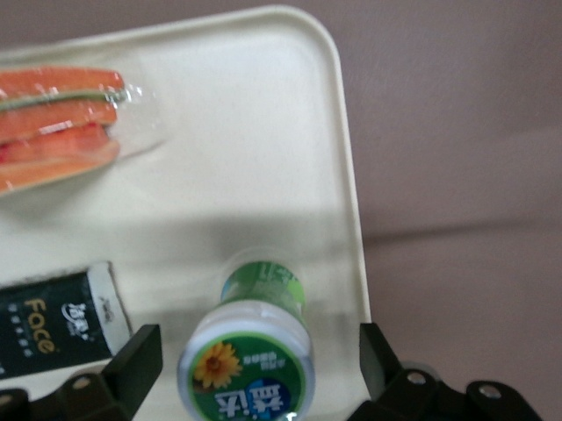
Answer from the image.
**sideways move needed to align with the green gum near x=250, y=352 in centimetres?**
Left 0.3 cm.

